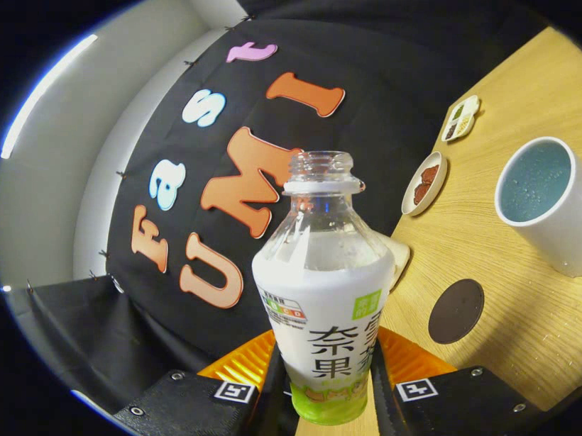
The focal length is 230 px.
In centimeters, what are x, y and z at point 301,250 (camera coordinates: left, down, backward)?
(-0.4, 1.3, -8.2)

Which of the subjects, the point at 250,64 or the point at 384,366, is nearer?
the point at 384,366

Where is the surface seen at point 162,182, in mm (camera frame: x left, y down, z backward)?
(585, -186, -924)

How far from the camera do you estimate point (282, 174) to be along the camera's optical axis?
0.745 meters

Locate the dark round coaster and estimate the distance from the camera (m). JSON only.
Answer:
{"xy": [456, 311], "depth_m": 0.204}

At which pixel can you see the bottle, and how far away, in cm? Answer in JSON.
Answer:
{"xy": [325, 298], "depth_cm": 7.4}

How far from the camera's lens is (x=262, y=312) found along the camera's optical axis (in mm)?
788

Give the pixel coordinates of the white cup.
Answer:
(559, 203)

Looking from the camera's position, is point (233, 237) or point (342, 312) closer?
point (342, 312)

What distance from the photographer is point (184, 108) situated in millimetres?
911

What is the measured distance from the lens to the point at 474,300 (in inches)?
7.18

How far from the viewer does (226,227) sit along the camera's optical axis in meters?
0.816

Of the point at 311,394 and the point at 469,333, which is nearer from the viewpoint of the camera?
the point at 311,394

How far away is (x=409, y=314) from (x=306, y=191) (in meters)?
0.341

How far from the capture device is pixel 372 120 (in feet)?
2.240

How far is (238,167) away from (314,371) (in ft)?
2.568

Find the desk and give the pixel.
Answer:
[549,335]

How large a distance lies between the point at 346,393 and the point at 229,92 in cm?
108.6

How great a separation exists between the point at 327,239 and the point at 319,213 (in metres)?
0.012

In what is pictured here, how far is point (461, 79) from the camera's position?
57.9 centimetres

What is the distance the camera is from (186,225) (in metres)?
0.874
